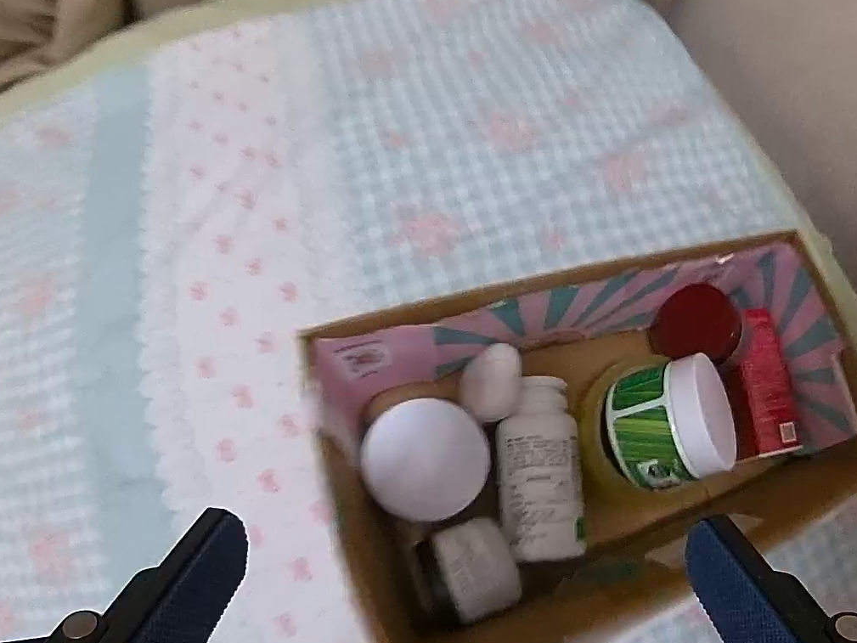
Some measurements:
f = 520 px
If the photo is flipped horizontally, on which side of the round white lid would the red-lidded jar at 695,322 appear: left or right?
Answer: Left.
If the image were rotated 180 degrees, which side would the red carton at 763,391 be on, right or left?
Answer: Left.
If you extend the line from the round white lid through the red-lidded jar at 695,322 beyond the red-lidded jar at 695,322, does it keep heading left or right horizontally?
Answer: Right.
